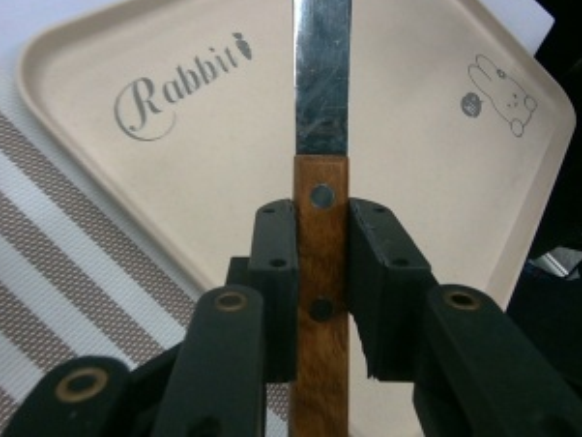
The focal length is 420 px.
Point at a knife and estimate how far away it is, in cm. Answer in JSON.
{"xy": [321, 192], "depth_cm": 8.9}
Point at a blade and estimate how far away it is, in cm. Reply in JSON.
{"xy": [329, 64], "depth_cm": 9.3}
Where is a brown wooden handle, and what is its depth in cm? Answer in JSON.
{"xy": [318, 410], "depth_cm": 9.1}
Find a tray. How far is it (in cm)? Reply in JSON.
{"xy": [157, 78], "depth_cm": 21.4}
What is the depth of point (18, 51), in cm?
19.0
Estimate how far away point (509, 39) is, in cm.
39.1
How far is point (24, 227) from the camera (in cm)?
16.2
